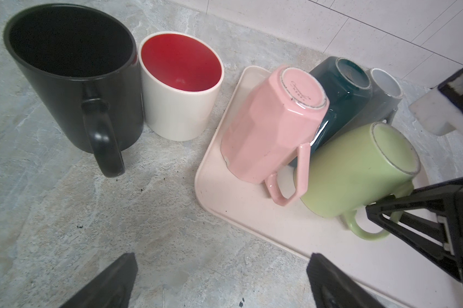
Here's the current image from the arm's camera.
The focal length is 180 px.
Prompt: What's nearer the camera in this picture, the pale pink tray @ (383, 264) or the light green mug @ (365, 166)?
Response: The light green mug.

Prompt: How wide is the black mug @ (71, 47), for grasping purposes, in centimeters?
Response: Approximately 8.2 centimeters.

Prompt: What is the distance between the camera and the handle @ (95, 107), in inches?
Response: Close to 5.3 inches.

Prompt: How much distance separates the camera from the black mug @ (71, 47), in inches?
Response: Approximately 6.7 inches.

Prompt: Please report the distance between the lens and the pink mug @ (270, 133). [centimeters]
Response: I'd say 16.5 centimeters.

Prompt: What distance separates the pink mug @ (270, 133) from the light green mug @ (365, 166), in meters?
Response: Close to 0.101 meters.

